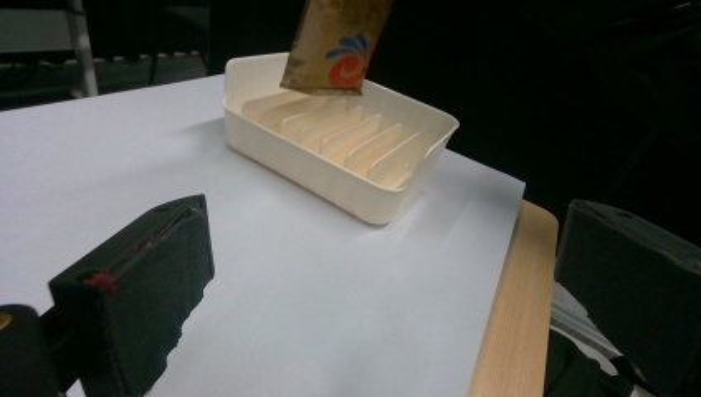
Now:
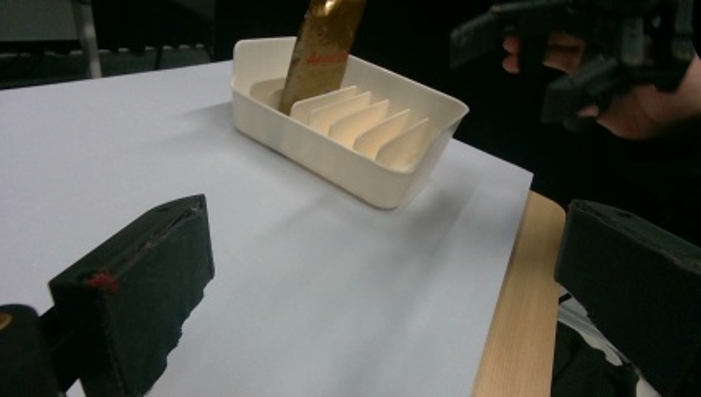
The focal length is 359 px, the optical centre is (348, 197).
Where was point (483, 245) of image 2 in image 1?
[475, 258]
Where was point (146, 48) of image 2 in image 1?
[141, 56]
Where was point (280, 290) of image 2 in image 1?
[273, 311]
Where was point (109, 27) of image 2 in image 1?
[104, 36]
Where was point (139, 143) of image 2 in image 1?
[133, 163]
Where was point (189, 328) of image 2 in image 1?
[183, 353]
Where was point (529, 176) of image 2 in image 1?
[522, 185]
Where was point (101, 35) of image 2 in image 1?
[96, 45]
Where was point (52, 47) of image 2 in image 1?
[47, 57]
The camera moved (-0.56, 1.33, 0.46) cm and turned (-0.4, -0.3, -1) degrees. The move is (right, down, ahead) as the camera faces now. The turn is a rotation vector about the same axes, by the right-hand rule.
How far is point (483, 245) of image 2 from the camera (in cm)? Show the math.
Same point in image 1: (475, 258)
Lens distortion: small
Without the rotation = (475, 258) rotated by (0.4, 0.3, 1) degrees = (476, 258)
Disparity in y = 258 - 245 = 13 px
Pixels from centre = 258 - 197 = 61 px
Depth = (focal length * move down - pixels from centre * move ahead) / disparity = (359 * 1.33 - 61 * 0.46) / 13 = (477.47 - 28.06) / 13 = 449.41 / 13 = 34.6 cm
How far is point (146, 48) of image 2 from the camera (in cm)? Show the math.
Same point in image 1: (141, 56)
Lens distortion: small
Without the rotation = (141, 56) rotated by (0.4, 0.3, 1) degrees = (145, 50)
Disparity in y = 50 - 48 = 2 px, too small to triangulate
Depth by eye ≈ 219.1 cm
